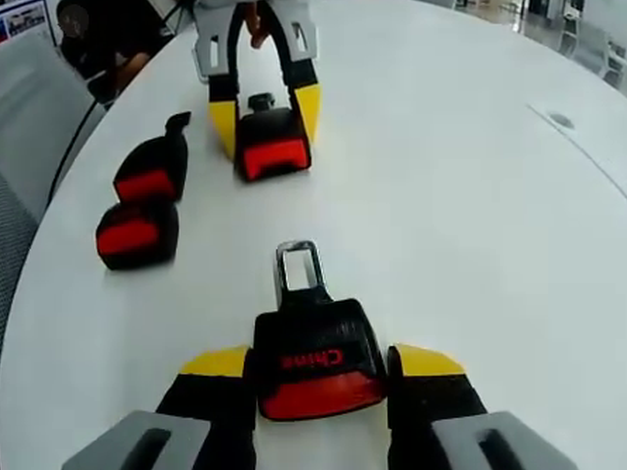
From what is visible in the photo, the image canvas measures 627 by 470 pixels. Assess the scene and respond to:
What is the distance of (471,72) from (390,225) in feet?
1.200

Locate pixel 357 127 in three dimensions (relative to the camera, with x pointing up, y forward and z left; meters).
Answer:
(0.099, 0.259, -0.041)

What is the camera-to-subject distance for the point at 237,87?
0.211m

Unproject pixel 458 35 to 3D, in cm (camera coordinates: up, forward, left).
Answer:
(48.8, 55.0, -36.4)

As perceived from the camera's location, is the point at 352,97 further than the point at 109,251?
Yes

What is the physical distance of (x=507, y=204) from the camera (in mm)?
186

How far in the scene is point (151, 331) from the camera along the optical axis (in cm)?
14.5

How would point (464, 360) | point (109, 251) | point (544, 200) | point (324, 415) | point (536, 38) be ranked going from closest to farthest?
point (324, 415), point (464, 360), point (109, 251), point (544, 200), point (536, 38)

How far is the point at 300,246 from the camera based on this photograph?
0.554ft

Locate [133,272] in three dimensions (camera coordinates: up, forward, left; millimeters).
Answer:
(-26, 171, 120)

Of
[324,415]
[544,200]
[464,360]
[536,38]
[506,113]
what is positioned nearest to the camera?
[324,415]

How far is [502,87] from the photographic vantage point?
0.329 meters

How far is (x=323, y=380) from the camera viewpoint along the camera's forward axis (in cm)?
10.0

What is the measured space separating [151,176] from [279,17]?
158mm

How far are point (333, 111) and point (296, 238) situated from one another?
165mm

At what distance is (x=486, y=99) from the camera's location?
300 millimetres

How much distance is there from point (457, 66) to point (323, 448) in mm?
506

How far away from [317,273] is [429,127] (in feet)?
0.623

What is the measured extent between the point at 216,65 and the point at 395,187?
16.6 centimetres

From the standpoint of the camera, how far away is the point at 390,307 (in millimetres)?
148

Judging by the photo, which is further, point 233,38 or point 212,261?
point 233,38

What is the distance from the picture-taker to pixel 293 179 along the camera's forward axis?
0.715 ft

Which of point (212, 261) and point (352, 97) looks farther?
point (352, 97)
